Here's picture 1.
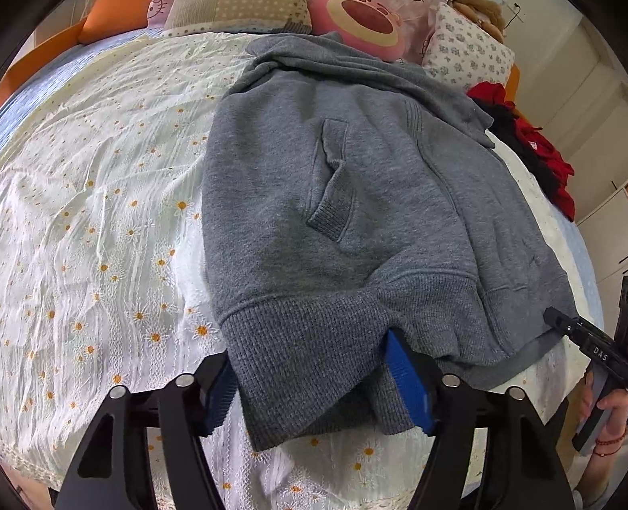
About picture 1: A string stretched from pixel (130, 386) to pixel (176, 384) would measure 7 centimetres.
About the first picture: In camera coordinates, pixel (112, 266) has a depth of 12 centimetres.
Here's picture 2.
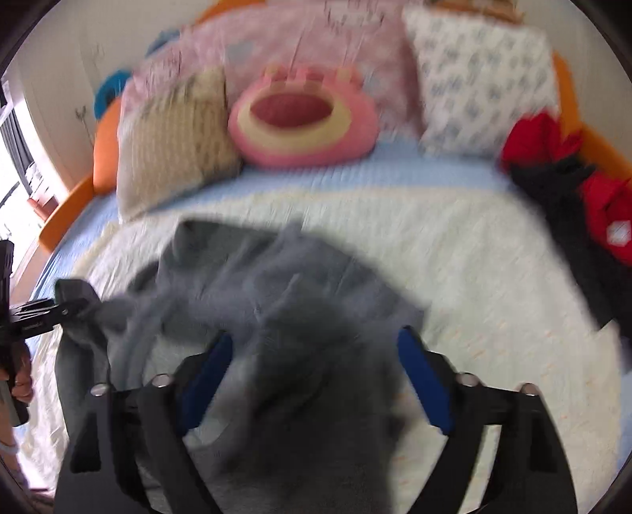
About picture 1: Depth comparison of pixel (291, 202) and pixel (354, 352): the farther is pixel (291, 202).
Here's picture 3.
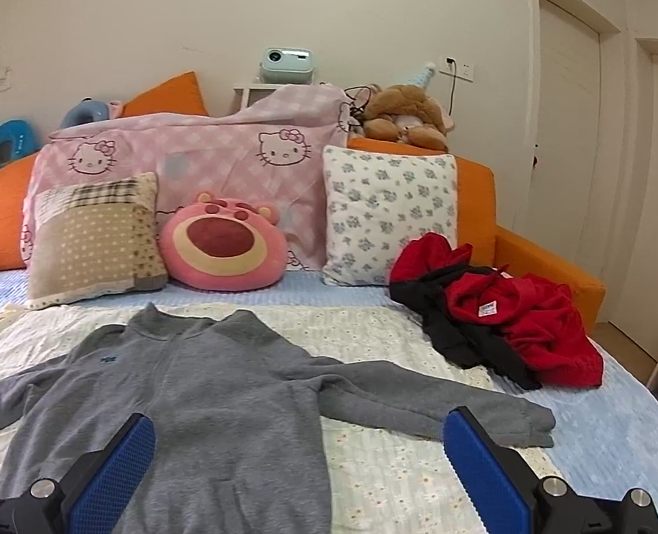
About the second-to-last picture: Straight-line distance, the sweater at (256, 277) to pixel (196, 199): 38 centimetres.
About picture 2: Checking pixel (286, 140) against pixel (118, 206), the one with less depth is pixel (286, 140).
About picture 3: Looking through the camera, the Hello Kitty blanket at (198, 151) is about 98 centimetres away.
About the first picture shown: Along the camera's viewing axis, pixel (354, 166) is 17 centimetres out.
